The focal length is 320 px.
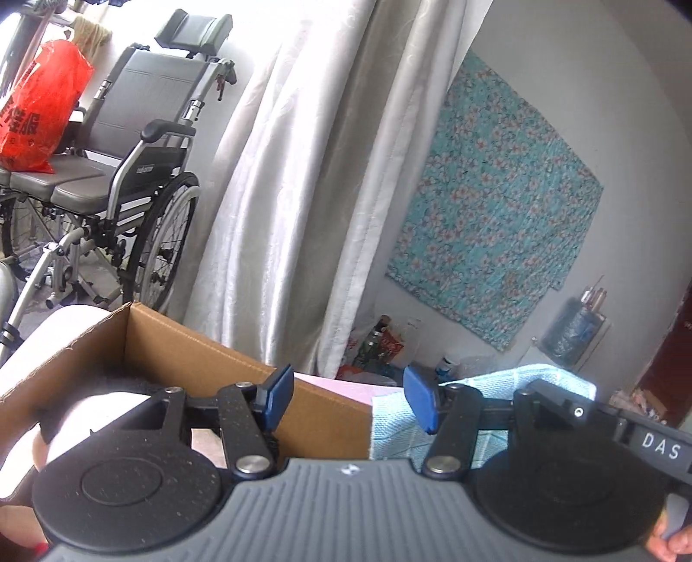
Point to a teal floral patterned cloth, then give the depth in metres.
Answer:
(498, 195), 1.397 metres

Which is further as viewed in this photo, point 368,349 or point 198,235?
point 368,349

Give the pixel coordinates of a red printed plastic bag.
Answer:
(41, 108)

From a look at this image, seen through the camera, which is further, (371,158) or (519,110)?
(519,110)

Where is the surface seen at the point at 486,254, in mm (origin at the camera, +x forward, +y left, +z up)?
(1528, -696, 187)

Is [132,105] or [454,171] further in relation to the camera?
[454,171]

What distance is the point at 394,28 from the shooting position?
0.61 metres

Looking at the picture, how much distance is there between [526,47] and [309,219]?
1401 millimetres

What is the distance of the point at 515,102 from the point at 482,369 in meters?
1.43

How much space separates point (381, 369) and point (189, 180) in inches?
47.54

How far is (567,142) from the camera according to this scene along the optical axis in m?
1.27

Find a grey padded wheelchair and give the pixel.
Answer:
(130,143)

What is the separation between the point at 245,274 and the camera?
78.0cm

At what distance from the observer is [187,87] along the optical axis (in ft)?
2.49

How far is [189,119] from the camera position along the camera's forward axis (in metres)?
0.78

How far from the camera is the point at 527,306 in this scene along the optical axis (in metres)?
1.67

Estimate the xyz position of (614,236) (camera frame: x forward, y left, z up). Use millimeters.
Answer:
(1539, -1714, 358)

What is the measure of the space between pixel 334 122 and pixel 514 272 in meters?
1.31

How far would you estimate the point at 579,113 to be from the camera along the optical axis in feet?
3.91

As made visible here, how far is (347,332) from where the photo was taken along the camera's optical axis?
0.81 m
